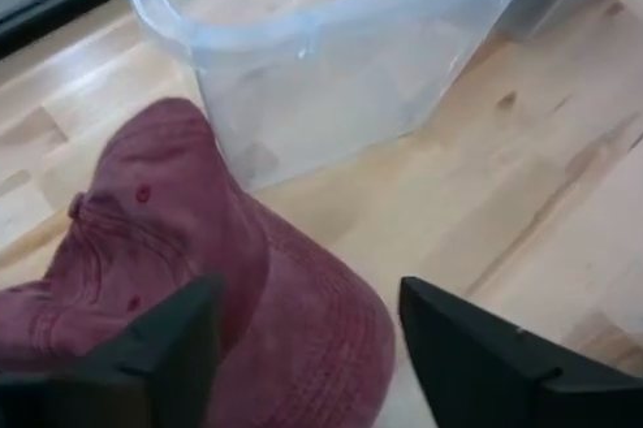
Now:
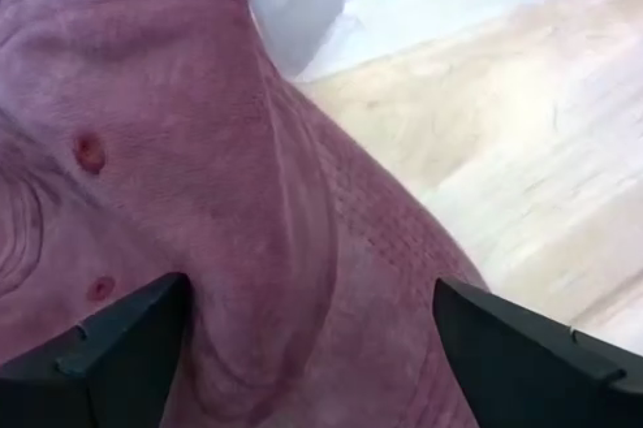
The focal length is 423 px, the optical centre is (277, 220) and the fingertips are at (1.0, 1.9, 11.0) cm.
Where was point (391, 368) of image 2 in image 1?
[307, 316]
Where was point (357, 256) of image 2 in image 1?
[281, 260]
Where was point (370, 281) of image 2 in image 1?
[290, 273]
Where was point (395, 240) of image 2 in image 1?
[306, 256]
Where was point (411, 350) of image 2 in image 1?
[319, 307]
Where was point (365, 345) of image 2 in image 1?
[289, 303]
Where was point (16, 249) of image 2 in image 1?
[84, 293]
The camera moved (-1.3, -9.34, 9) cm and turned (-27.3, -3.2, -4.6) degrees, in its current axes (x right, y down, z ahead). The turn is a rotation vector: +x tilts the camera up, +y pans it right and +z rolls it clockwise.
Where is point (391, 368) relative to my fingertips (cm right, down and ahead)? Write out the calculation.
In image 1: (307, 316)
Lens distortion: small
Without the rotation = (307, 316) rotated by (27.3, 3.2, 4.6) degrees = (332, 114)
Disparity in y = 114 - 368 = -254 px
Pixels from centre = 114 - 220 = -106 px
Depth = (focal length × move down - pixels from centre × move ahead) / disparity = (423 × (-9.34) - (-106) × 9) / (-254) = (-3950.82 - (-954)) / (-254) = -2996.82 / (-254) = 11.8 cm
Right of the camera = (x - centre x) × depth / focal length = (391 - 277) × 11.8 / 423 = 3.2 cm
Down from the camera = (y - centre y) × depth / focal length = (368 - 220) × 11.8 / 423 = 4.1 cm
From the fingertips = (right, down, depth) - fingertips = (3.2, 4.1, 11.8) - (1.0, 1.9, 11.0) = (2.2, 2.2, 0.8) cm
Between the fingers? no
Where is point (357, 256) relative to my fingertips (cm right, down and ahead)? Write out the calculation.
In image 1: (281, 260)
Lens distortion: small
Without the rotation = (281, 260) rotated by (27.3, 3.2, 4.6) degrees = (311, 51)
Disparity in y = 51 - 256 = -205 px
Pixels from centre = 51 - 220 = -169 px
Depth = (focal length × move down - pixels from centre × move ahead) / disparity = (423 × (-9.34) - (-169) × 9) / (-205) = (-3950.82 - (-1521)) / (-205) = -2429.82 / (-205) = 11.9 cm
Right of the camera = (x - centre x) × depth / focal length = (357 - 277) × 11.9 / 423 = 2.3 cm
Down from the camera = (y - centre y) × depth / focal length = (256 - 220) × 11.9 / 423 = 1.0 cm
From the fingertips = (right, down, depth) - fingertips = (2.3, 1.0, 11.9) - (1.0, 1.9, 11.0) = (1.3, -0.9, 0.9) cm
Between the fingers? maybe
